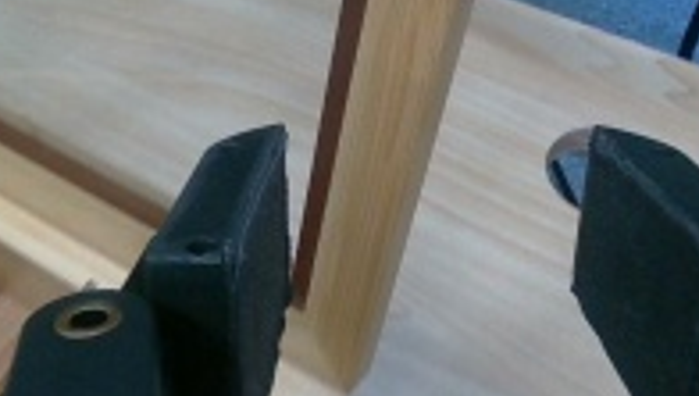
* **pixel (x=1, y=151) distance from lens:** 9.4 inches
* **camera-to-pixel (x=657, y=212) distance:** 3.3 inches
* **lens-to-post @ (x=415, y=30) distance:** 5.9 inches
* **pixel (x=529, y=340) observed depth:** 11.4 inches
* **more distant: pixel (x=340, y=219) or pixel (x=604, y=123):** pixel (x=604, y=123)
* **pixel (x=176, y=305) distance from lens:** 2.9 inches
